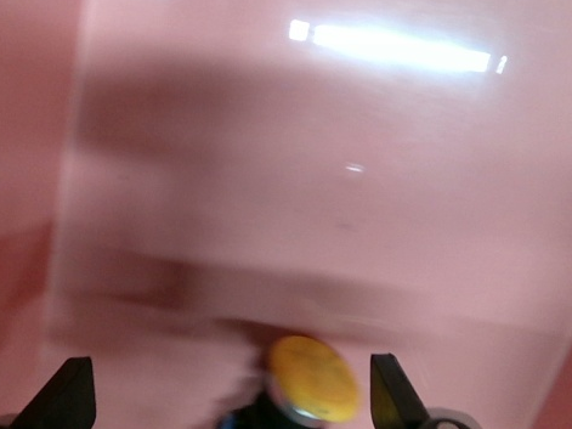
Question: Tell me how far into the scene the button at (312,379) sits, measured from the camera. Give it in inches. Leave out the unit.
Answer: 7.3

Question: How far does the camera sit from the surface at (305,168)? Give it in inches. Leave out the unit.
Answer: 6.8

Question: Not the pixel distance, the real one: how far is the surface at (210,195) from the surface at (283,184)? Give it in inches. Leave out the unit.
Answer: 1.1

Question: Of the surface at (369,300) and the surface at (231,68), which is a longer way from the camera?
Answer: surface at (369,300)

